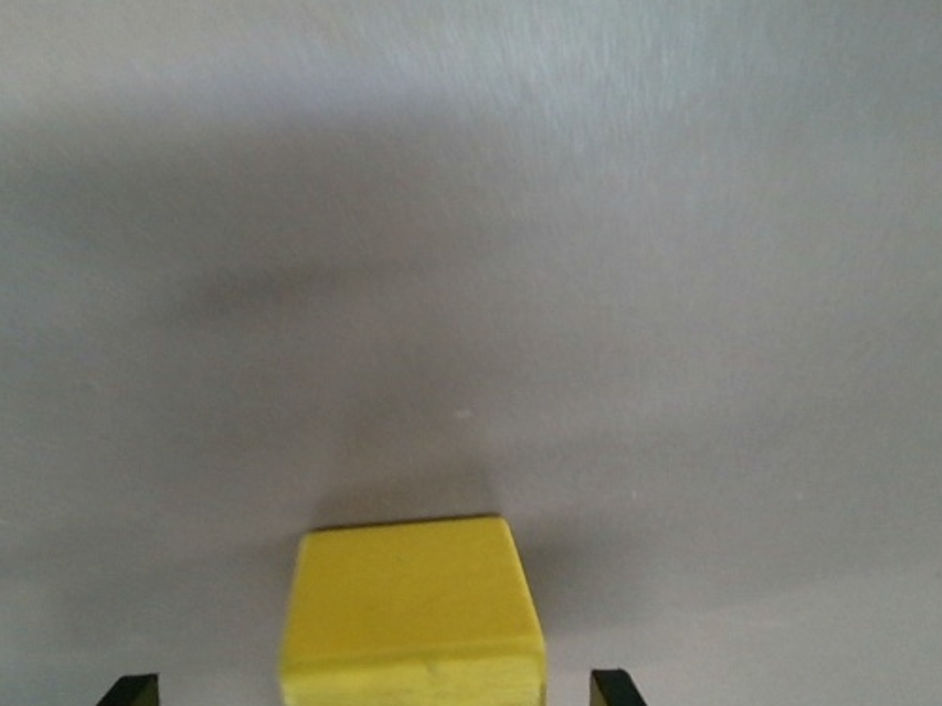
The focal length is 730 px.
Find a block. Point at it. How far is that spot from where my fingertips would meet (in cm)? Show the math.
Where the fingertips would meet: at (376, 686), depth: about 16.4 cm
Block: at (413, 648), depth: about 13.4 cm
Ahead = object depth - fingertip depth = 13.4 - 16.4 = -3.0 cm
Right of the fingertips: about 0.9 cm
Down from the fingertips: about -1.8 cm
Distance = sqrt(ahead^2 + right^2 + down^2) = sqrt((-3.0)^2 + 0.9^2 + (-1.8)^2) = 3.6 cm
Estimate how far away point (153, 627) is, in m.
0.18
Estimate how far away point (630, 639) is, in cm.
18.9
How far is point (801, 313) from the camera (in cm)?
15.9
